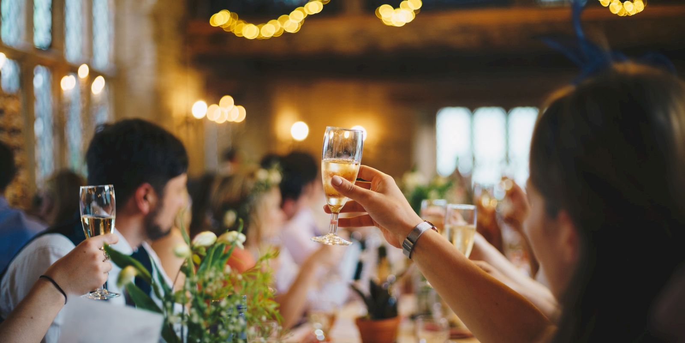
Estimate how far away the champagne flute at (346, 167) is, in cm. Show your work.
Edges: (345, 128), (331, 245)
Real size: about 28.7 cm
Size in pixels = sqrt((345 - 331)^2 + (245 - 128)^2) = 118 px
Focal length: about 530 px
Distance = focal length * real size / size in pixels = 530 * 28.7 / 118 = 128.9 cm
